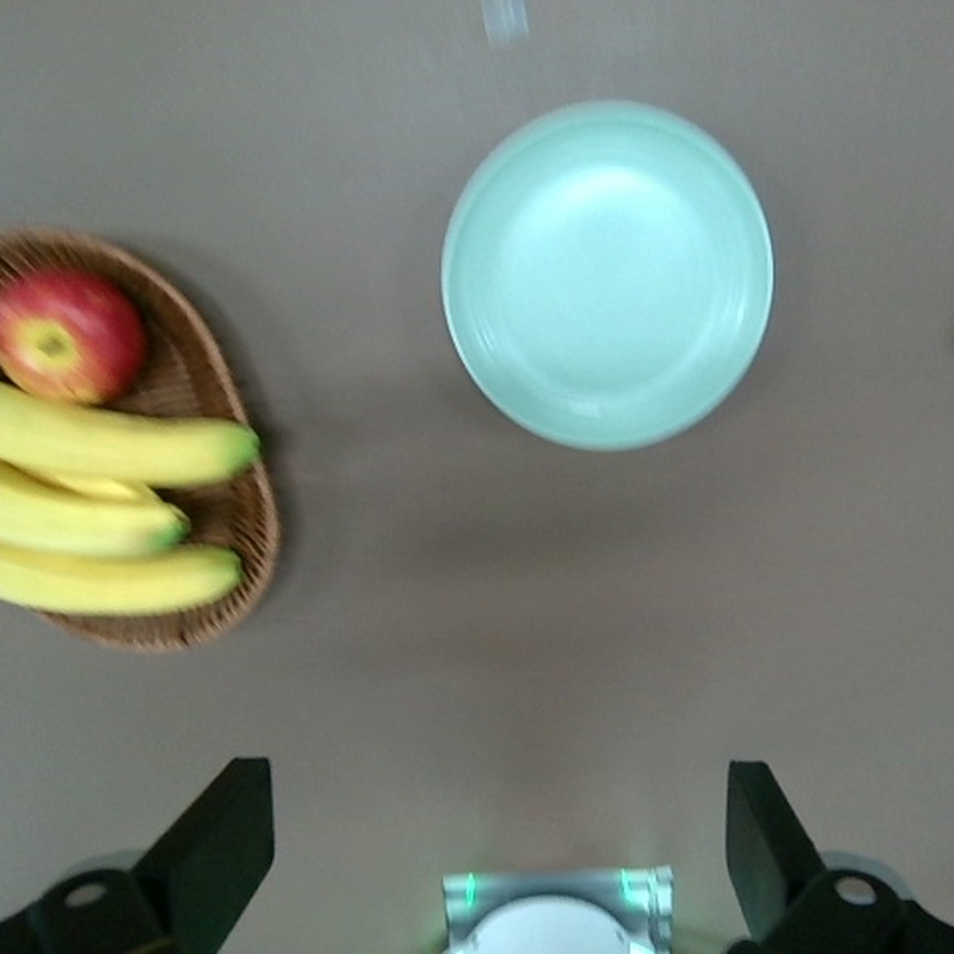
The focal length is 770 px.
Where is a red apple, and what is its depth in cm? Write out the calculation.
Location: (64, 336)
Edges: (65, 269), (65, 400)
Apparent size = 400 - 269 = 131 px
Actual size ≈ 7.3 cm
Distance from the camera = focal length * actual size / apparent size = 770 * 7.3 / 131 = 42.9 cm
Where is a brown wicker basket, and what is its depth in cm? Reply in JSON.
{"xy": [183, 382], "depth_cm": 49.1}
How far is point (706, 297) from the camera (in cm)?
48.1
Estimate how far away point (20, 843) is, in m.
0.626
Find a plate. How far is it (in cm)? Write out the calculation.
Location: (609, 259)
Edges: (607, 102), (607, 448)
Apparent size = 448 - 102 = 346 px
Actual size ≈ 20.1 cm
Distance from the camera = focal length * actual size / apparent size = 770 * 20.1 / 346 = 44.7 cm
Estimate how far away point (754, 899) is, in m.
0.130
